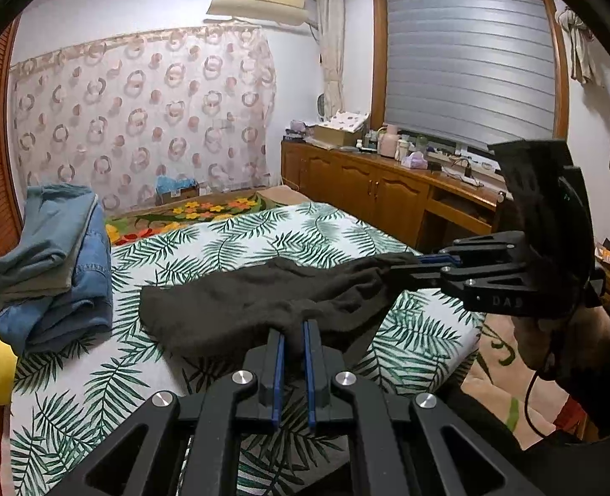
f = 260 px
depth reading for the spot at <457, 163> = 1.4 metres
lens-to-spot at <179, 188> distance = 1.7 metres
range delta the spot at <157, 151> minus the spot at <517, 275> = 1.5 metres
sensor-to-spot at <246, 248> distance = 0.4 metres
sensor-to-spot at <419, 333> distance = 0.3 metres
